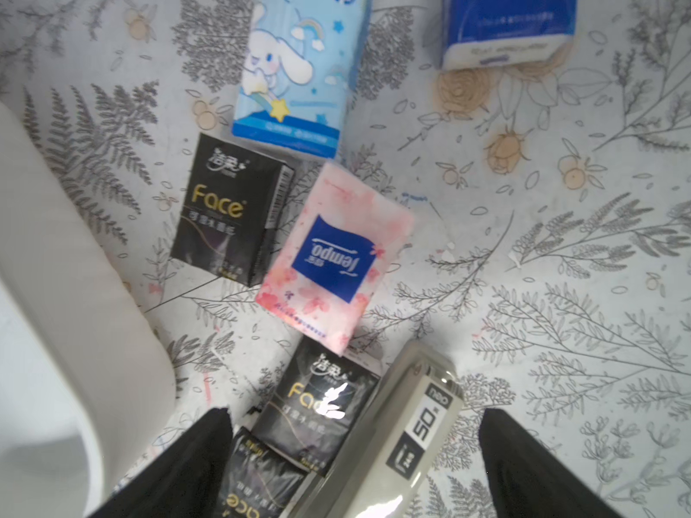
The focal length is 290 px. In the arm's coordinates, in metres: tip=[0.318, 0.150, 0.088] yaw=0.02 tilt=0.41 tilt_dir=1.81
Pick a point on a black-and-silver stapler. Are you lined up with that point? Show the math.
Black-and-silver stapler: at (402, 439)
Where the gripper would land: (368, 344)
Gap right in the image ~ 0.017 m
Gap up in the image ~ -0.029 m
Image right, in the arm's axes = (cos(yaw), sin(yaw)) = (cos(0.02), sin(0.02)) = (1.000, 0.020)
Image up, in the arm's axes = (-sin(yaw), cos(yaw)) = (-0.020, 1.000)
Move = gap right * image right + gap up * image up = 0.017 * (1.000, 0.020) + (-0.029) * (-0.020, 1.000) = (0.018, -0.029) m
Target = tip + move = (0.318, 0.150) + (0.018, -0.029) = (0.336, 0.121) m
Length of the move = sqrt(0.018**2 + (-0.029)**2) = 0.034 m
Lined up (within 0.02 m)? 0.034 >= 0.02, so no
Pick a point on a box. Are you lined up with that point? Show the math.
Box: at (35, 268)
Where the gripper would land: (368, 344)
Gap right in the image ~ -0.143 m
Gap up in the image ~ 0.043 m
Image right, in the arm's axes = (cos(yaw), sin(yaw)) = (cos(0.02), sin(0.02)) = (1.000, 0.020)
Image up, in the arm's axes = (-sin(yaw), cos(yaw)) = (-0.020, 1.000)
Move = gap right * image right + gap up * image up = -0.143 * (1.000, 0.020) + 0.043 * (-0.020, 1.000) = (-0.144, 0.040) m
Target = tip + move = (0.318, 0.150) + (-0.144, 0.040) = (0.174, 0.190) m
Length of the move = sqrt((-0.144)**2 + 0.040**2) = 0.149 m
Lined up (within 0.02 m)? 0.149 >= 0.02, so no
